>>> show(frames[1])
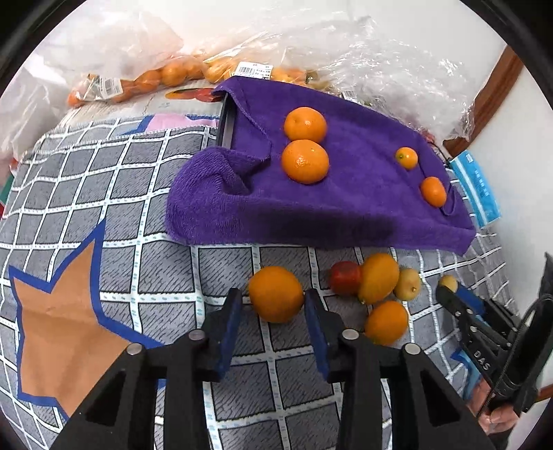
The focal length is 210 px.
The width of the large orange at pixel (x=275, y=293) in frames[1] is 0.030 m.
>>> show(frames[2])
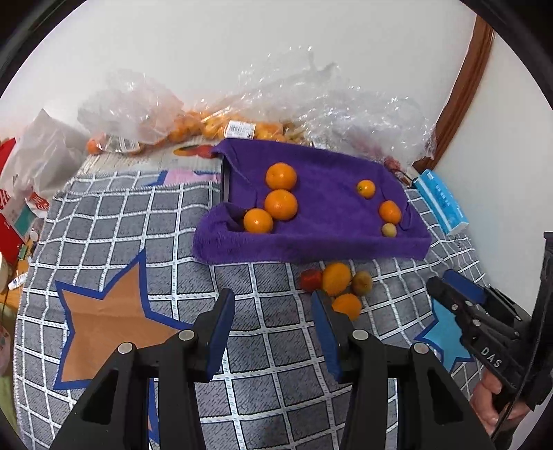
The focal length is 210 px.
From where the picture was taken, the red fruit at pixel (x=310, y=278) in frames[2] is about 0.215 m away.
